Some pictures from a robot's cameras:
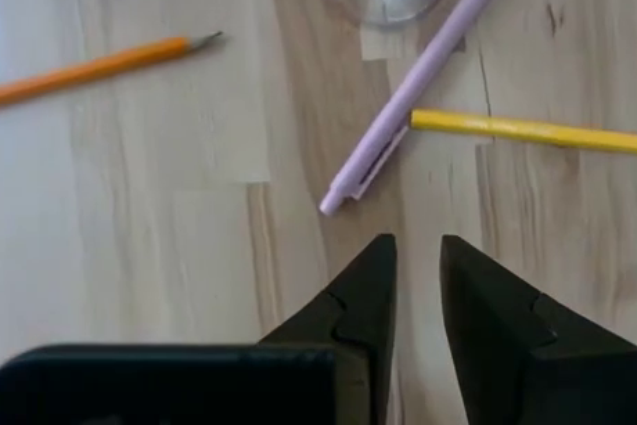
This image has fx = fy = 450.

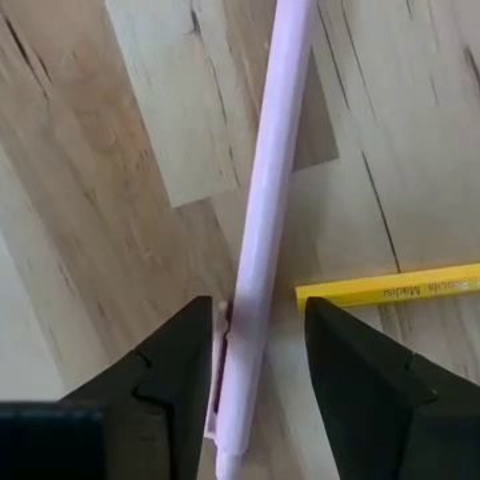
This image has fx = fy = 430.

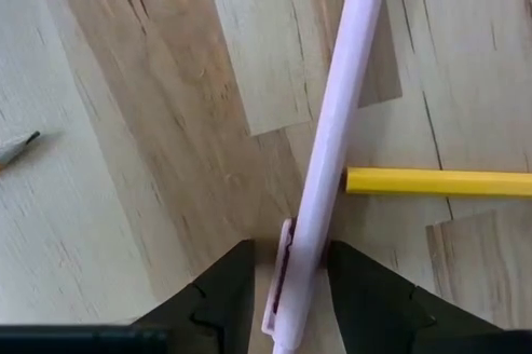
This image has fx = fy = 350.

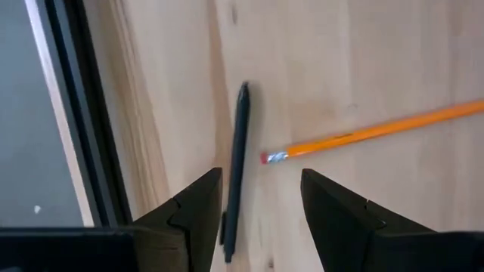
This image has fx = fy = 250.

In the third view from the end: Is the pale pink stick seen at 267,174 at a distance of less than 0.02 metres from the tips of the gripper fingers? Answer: No.
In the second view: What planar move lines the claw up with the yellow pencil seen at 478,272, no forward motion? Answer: Right: 0.055 metres, then up: 0.011 metres.
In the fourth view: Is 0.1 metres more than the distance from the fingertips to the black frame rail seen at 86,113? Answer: No.
